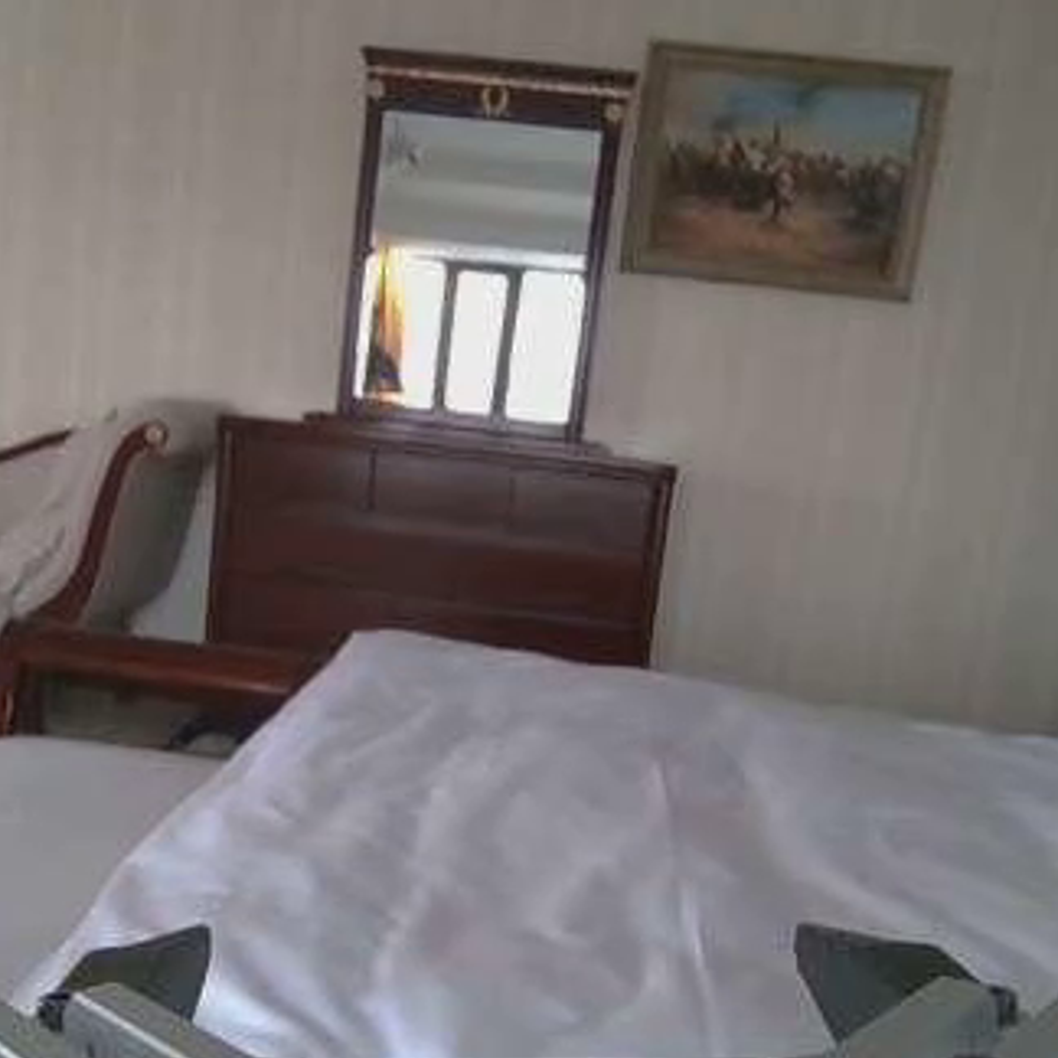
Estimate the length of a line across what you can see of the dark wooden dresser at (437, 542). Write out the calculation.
True size ≈ 113.2 cm
Opposite edges: (217, 528), (660, 557)
Size in the image = √((660 − 217)² + (557 − 528)²) = 444 px
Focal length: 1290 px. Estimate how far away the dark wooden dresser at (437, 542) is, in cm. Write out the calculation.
Depth = focal length × true size ÷ size in the image = 1290 × 113.2 ÷ 444 = 328.9 cm
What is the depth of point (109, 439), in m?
3.08
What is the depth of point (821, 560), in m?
3.69
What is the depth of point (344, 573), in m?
3.31
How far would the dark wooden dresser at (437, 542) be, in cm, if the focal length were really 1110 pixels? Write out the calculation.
Depth = focal length × true size ÷ size in the image = 1110 × 113.2 ÷ 444 = 283.0 cm
